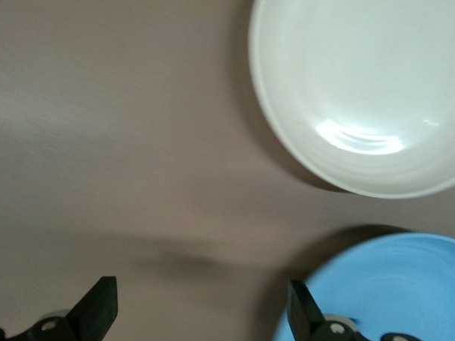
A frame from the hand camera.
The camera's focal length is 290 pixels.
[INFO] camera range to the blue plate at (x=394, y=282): 226 millimetres
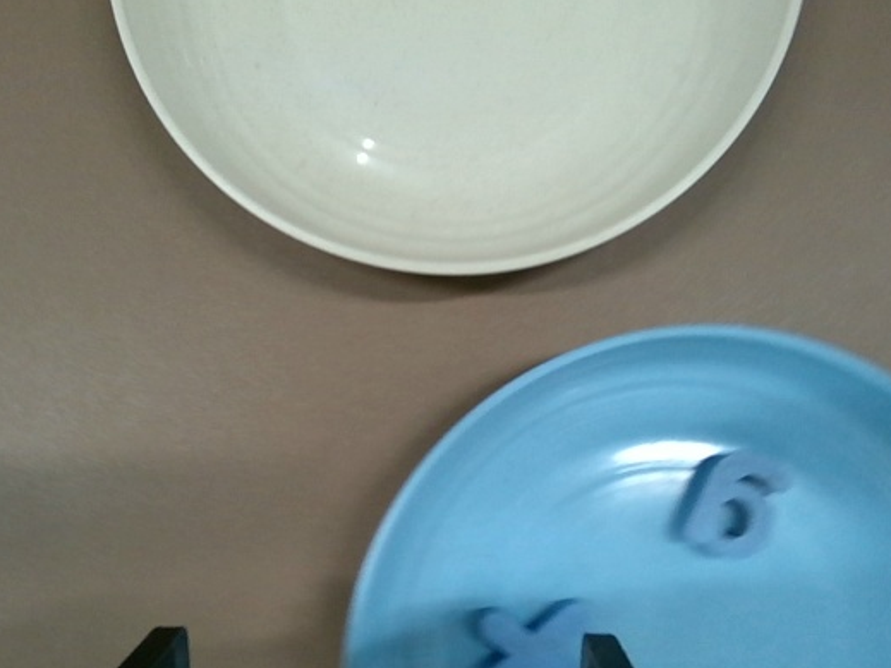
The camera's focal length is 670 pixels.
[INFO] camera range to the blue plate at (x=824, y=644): 201 millimetres
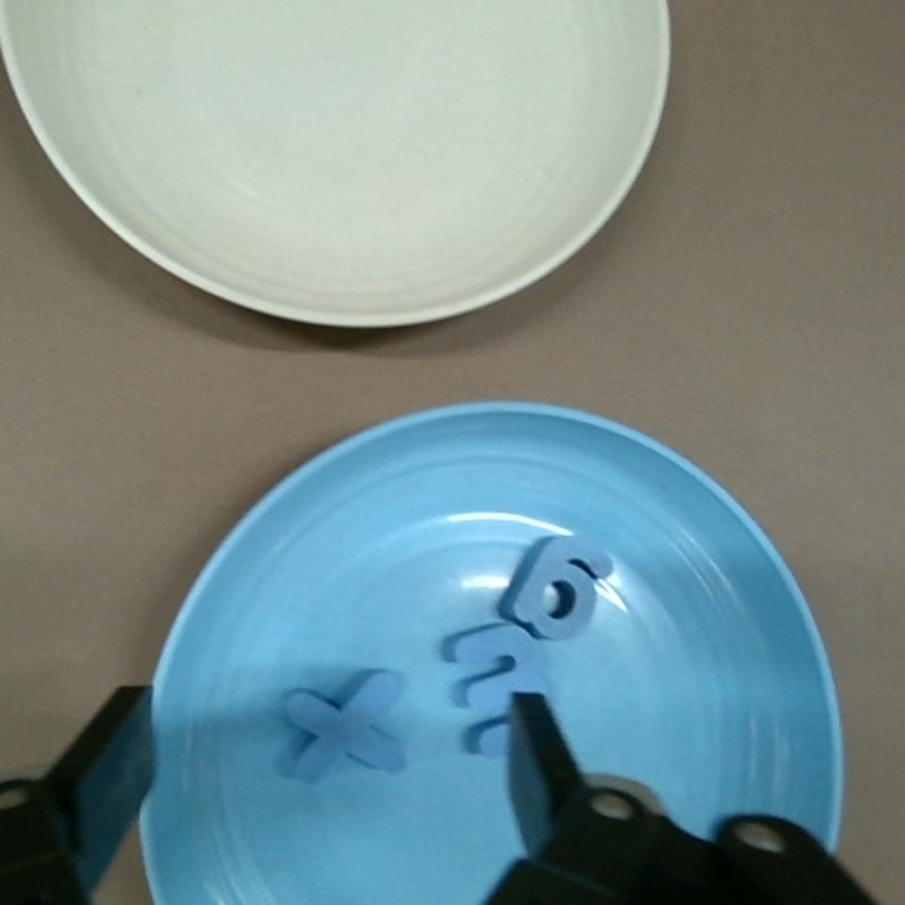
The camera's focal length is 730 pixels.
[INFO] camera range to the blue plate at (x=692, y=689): 227 millimetres
